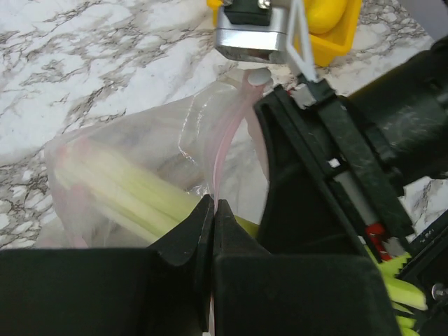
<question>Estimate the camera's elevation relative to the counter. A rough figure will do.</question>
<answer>The camera is at 40cm.</answer>
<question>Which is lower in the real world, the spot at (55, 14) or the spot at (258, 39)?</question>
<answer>It's the spot at (55, 14).</answer>
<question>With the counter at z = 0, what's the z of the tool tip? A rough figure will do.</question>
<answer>The drop is 25cm.</answer>
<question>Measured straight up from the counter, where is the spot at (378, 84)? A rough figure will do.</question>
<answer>It's 29cm up.</answer>
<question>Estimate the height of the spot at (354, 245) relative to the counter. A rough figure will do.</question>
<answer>It's 27cm up.</answer>
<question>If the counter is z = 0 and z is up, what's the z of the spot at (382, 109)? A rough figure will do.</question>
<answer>It's 30cm up.</answer>
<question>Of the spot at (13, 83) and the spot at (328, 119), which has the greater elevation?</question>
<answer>The spot at (328, 119) is higher.</answer>
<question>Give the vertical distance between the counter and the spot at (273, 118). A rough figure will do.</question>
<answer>Its height is 28cm.</answer>
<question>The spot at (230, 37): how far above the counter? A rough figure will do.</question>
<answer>It's 28cm up.</answer>
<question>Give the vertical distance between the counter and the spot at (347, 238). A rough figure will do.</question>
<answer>It's 27cm up.</answer>
